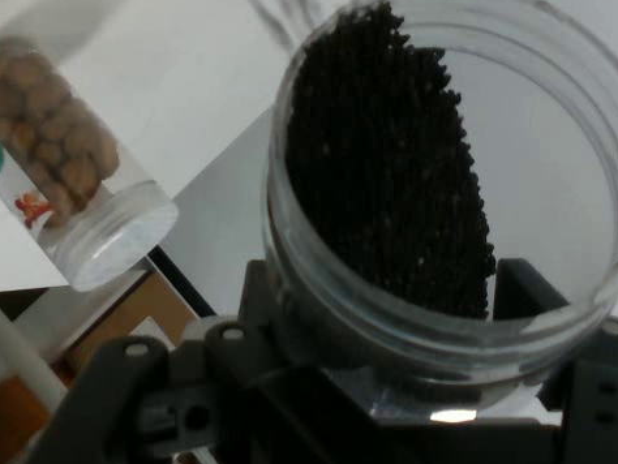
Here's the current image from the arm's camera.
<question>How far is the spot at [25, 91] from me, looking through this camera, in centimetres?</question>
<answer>38.0 centimetres</answer>
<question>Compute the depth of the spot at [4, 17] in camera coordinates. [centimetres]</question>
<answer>37.3 centimetres</answer>
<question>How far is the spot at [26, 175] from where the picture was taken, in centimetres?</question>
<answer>36.8 centimetres</answer>
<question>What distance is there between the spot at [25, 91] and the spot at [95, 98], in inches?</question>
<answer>5.0 inches</answer>
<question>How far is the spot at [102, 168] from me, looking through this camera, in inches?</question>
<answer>14.7 inches</answer>
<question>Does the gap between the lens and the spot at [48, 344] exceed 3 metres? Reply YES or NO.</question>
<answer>NO</answer>
